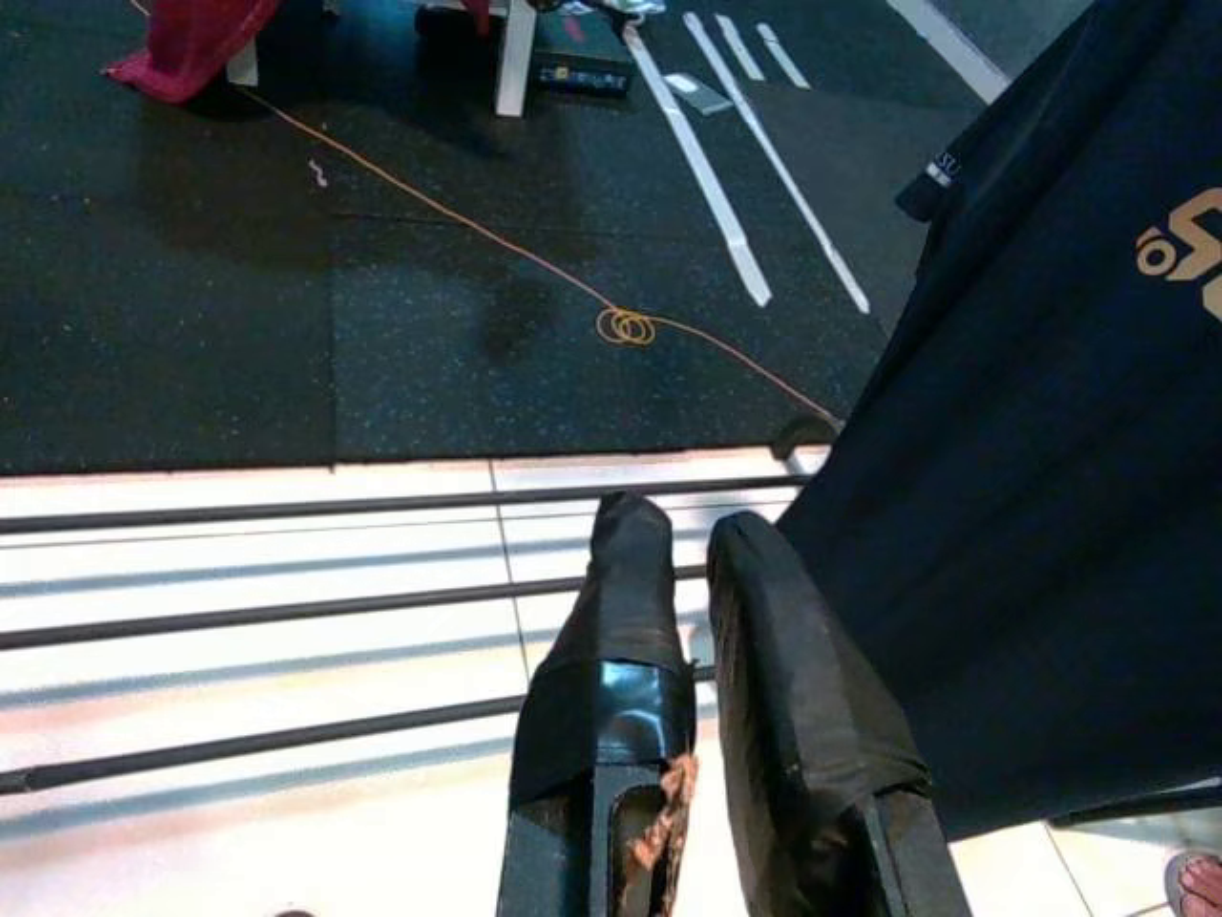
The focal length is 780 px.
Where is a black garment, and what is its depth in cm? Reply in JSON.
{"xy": [1007, 526], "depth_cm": 49.7}
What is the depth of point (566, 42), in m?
1.45
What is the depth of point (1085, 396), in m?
0.45
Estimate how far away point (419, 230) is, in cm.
114.4
